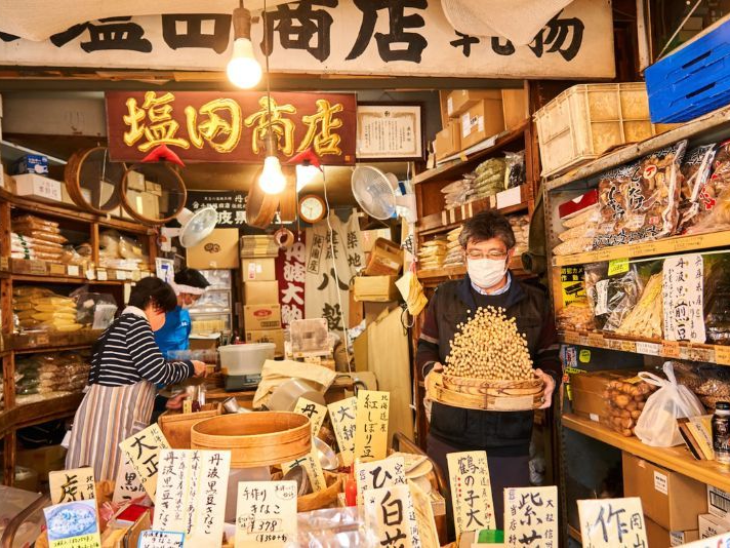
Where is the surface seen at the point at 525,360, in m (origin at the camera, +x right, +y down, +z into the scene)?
(0.64, 0.34, 2.28)

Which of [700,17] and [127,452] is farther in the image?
[700,17]

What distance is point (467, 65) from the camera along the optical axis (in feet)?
10.8

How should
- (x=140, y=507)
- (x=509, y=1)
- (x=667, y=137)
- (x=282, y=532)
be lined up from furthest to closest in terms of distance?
(x=509, y=1) > (x=667, y=137) > (x=140, y=507) > (x=282, y=532)

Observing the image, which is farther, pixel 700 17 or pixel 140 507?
pixel 700 17

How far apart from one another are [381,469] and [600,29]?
9.78ft

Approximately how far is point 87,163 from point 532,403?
3948 millimetres

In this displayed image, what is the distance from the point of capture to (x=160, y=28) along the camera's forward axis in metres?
3.10

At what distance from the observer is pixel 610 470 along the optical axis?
307 centimetres

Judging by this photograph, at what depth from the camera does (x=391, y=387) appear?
5.47 metres

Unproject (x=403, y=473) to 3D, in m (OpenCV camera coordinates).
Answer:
(0.10, 0.54, 1.55)

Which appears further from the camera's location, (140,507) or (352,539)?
(140,507)

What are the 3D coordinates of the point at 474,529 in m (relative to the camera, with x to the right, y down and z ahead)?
(0.30, 0.70, 1.57)

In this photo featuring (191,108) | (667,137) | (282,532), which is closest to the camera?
(282,532)

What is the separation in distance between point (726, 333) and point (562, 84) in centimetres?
206

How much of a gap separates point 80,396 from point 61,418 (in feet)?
0.72

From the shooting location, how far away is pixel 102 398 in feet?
11.4

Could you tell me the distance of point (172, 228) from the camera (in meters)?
6.94

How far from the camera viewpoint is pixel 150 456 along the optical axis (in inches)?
73.6

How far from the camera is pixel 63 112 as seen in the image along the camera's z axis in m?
4.47

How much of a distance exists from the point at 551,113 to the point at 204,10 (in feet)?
6.19

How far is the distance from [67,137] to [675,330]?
444 cm

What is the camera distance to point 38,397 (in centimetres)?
428
